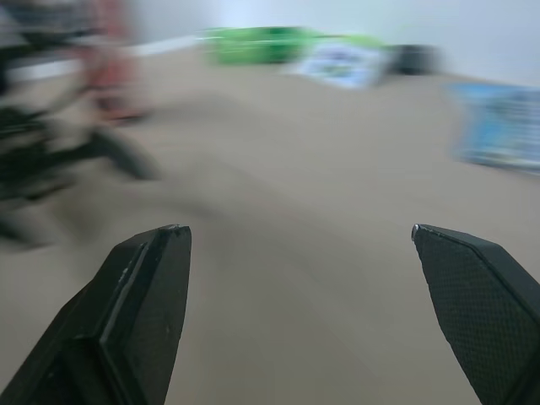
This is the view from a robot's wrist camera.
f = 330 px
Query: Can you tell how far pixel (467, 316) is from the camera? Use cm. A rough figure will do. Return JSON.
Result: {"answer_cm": 7}
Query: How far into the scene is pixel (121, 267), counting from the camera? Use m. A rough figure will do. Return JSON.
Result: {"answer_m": 0.07}
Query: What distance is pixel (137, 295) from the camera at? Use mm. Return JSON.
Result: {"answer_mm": 61}
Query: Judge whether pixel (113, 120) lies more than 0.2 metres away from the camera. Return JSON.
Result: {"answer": true}
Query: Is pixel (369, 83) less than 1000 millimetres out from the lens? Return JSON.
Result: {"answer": true}
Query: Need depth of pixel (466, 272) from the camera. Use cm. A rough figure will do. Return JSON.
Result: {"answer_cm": 7}
